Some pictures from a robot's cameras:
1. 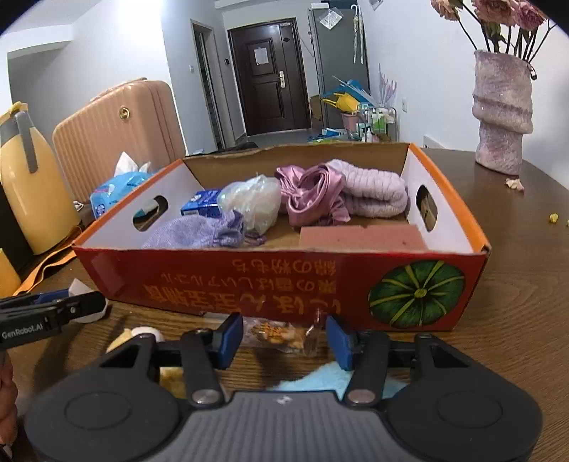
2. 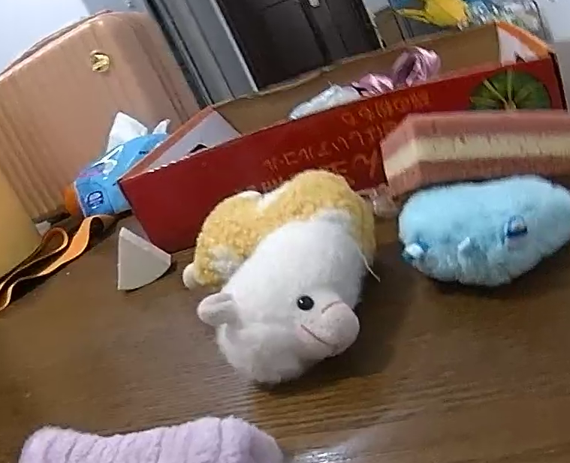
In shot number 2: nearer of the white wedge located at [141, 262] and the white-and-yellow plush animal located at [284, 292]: The white-and-yellow plush animal
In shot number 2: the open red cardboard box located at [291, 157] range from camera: 0.372 m
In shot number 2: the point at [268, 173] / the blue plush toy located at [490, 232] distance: 0.191 m
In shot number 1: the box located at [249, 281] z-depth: 0.158 m
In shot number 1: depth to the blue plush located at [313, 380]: 0.146 m
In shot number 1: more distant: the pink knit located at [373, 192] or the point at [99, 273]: The pink knit located at [373, 192]
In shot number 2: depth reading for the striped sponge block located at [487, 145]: 0.257 m
